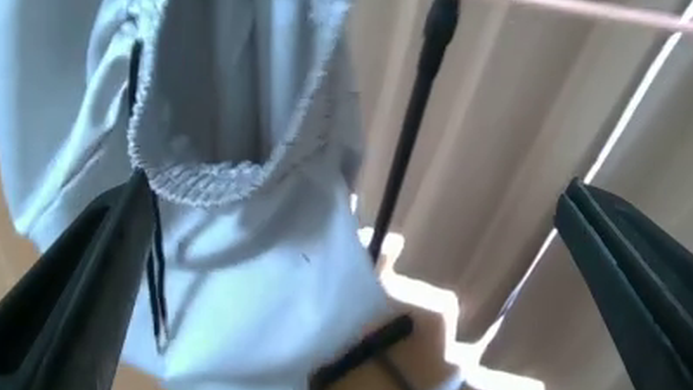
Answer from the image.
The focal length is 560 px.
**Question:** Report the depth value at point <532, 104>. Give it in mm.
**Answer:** 784 millimetres

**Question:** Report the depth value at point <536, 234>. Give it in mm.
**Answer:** 918 millimetres

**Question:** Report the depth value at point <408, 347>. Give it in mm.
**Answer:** 1203 millimetres

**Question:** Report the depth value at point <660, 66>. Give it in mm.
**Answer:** 655 millimetres

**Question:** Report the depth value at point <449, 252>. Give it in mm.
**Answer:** 1092 millimetres

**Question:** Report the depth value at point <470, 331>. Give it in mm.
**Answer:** 1177 millimetres

